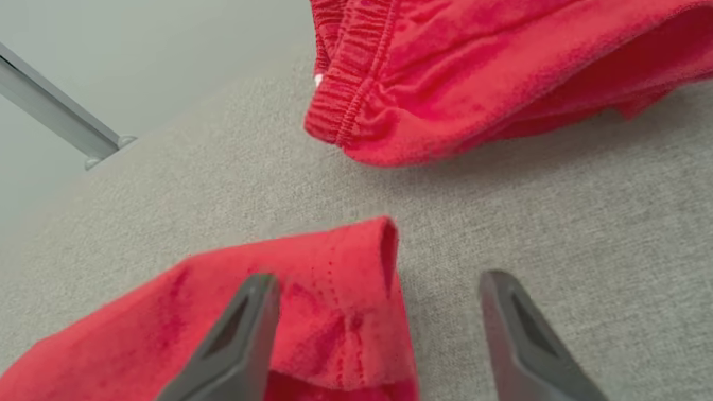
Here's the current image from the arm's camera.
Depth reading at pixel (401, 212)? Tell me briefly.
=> Approximately 18.8 cm.
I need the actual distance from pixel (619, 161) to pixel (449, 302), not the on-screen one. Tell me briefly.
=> 6.5 cm or so.
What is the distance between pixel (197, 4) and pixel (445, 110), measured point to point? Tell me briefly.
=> Somewhere around 52.3 cm.
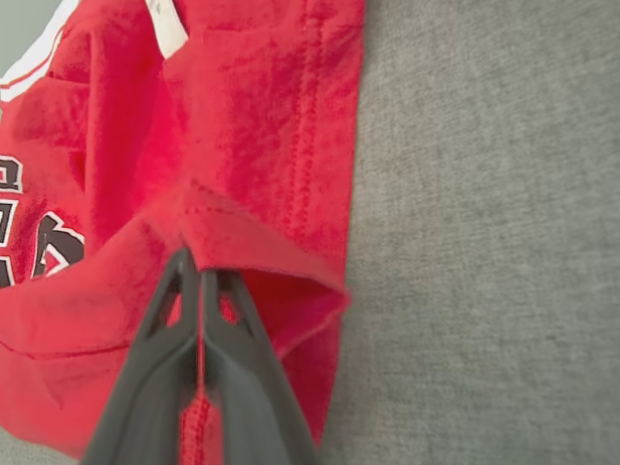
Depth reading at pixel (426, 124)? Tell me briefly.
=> Approximately 13.7 cm.
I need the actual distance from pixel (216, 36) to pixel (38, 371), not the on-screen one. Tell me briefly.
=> 12.2 cm or so.
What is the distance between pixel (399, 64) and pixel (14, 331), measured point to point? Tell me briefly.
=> Somewhere around 14.7 cm.
